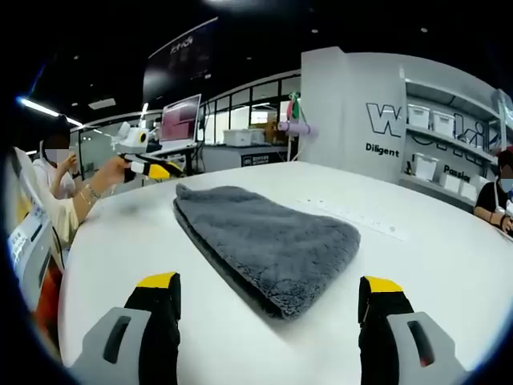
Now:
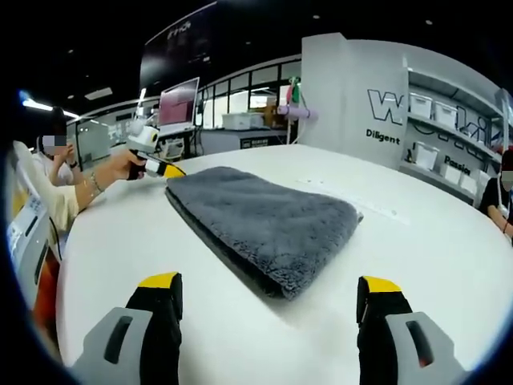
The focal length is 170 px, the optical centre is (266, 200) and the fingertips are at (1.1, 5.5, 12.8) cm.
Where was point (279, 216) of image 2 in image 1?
[283, 240]
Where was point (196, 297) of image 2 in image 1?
[200, 313]
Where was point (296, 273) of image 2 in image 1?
[296, 298]
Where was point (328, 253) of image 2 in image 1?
[328, 278]
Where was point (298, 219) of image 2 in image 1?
[302, 242]
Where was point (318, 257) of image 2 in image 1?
[319, 284]
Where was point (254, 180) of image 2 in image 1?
[261, 201]
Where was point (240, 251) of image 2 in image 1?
[243, 274]
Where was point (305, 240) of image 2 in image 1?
[308, 265]
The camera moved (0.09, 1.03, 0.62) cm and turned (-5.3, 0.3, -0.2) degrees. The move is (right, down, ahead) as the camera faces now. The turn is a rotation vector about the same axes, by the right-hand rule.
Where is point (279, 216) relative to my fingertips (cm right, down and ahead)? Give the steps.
Match in image 1: (283, 240)
Lens distortion: small
With the camera's turn undone = (283, 240) rotated by (5.3, -0.3, 0.2) degrees = (282, 224)
Shift in y = 224 - 216 = 8 px, too small to triangulate
Depth ≈ 21.8 cm
Right of the camera = (x - centre x) * depth / focal length = (279 - 266) * 21.8 / 170 = 1.7 cm
Down from the camera = (y - centre y) * depth / focal length = (216 - 200) * 21.8 / 170 = 2.1 cm
From the fingertips = (right, down, depth) - fingertips = (1.7, 2.1, 21.8) - (1.1, 5.5, 12.8) = (0.6, -3.4, 9.0) cm
Between the fingers? no
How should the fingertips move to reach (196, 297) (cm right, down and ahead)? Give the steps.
Match in image 1: (200, 313)
Lens distortion: too large to triangulate
Depth ≈ 13.8 cm
Right of the camera ≈ -6.9 cm
Down from the camera ≈ 9.6 cm
From the fingertips = (right, down, depth) - fingertips = (-6.9, 9.6, 13.8) - (1.1, 5.5, 12.8) = (-8.0, 4.1, 1.0) cm
Between the fingers? no
